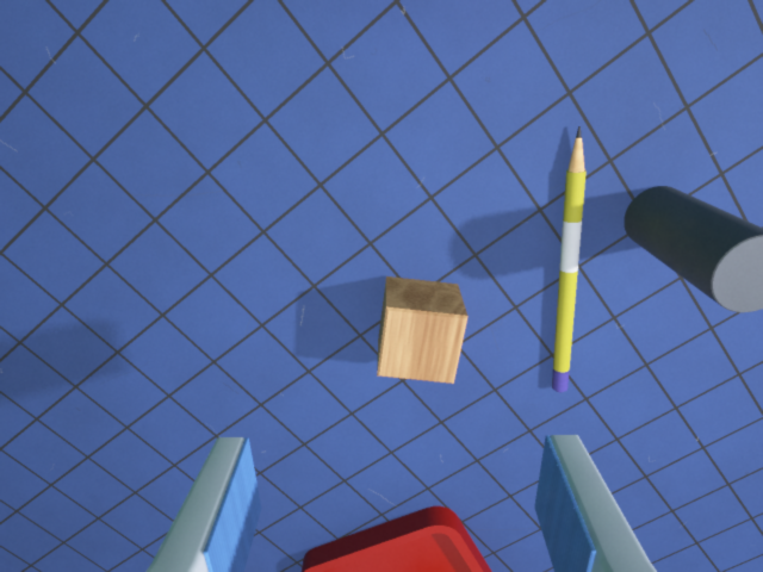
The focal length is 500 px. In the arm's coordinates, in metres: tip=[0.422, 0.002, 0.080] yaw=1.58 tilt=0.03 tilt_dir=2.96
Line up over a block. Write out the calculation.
Block: at (421, 330)
Spot straight below the gripper: (392, 274)
Error right in the picture ≈ 0.011 m
Error up in the picture ≈ -0.010 m
Picture right, in the arm's axes = (cos(yaw), sin(yaw)) = (cos(1.58), sin(1.58)) = (-0.009, 1.000)
Picture up, in the arm's axes = (-sin(yaw), cos(yaw)) = (-1.000, -0.009)
Move = error right × picture right + error up × picture up = 0.011 × (-0.009, 1.000) + (-0.010) × (-1.000, -0.009) = (0.010, 0.011) m
Target = tip + move = (0.422, 0.002) + (0.010, 0.011) = (0.432, 0.013) m
Length of the move = √(0.010² + 0.011²) = 0.015 m
Lined up to begin with (within 0.02 m)? 0.015 < 0.02, so yes
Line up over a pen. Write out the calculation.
Pen: at (569, 265)
Spot straight below the gripper: (392, 274)
Error right in the picture ≈ 0.074 m
Error up in the picture ≈ 0.006 m
Picture right, in the arm's axes = (cos(yaw), sin(yaw)) = (cos(1.58), sin(1.58)) = (-0.009, 1.000)
Picture up, in the arm's axes = (-sin(yaw), cos(yaw)) = (-1.000, -0.009)
Move = error right × picture right + error up × picture up = 0.074 × (-0.009, 1.000) + 0.006 × (-1.000, -0.009) = (-0.007, 0.074) m
Target = tip + move = (0.422, 0.002) + (-0.007, 0.074) = (0.415, 0.076) m
Length of the move = √((-0.007)² + 0.074²) = 0.074 m
Lined up to begin with (within 0.02 m)? 0.074 ≥ 0.02, so no
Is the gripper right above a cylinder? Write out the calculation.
Cylinder: at (701, 244)
Spot straight below the gripper: (392, 274)
Error right in the picture ≈ 0.097 m
Error up in the picture ≈ 0.031 m
Picture right, in the arm's axes = (cos(yaw), sin(yaw)) = (cos(1.58), sin(1.58)) = (-0.009, 1.000)
Picture up, in the arm's axes = (-sin(yaw), cos(yaw)) = (-1.000, -0.009)
Move = error right × picture right + error up × picture up = 0.097 × (-0.009, 1.000) + 0.031 × (-1.000, -0.009) = (-0.032, 0.097) m
Target = tip + move = (0.422, 0.002) + (-0.032, 0.097) = (0.390, 0.099) m
Length of the move = √((-0.032)² + 0.097²) = 0.102 m
Lined up (within 0.02 m)? 0.102 ≥ 0.02, so no
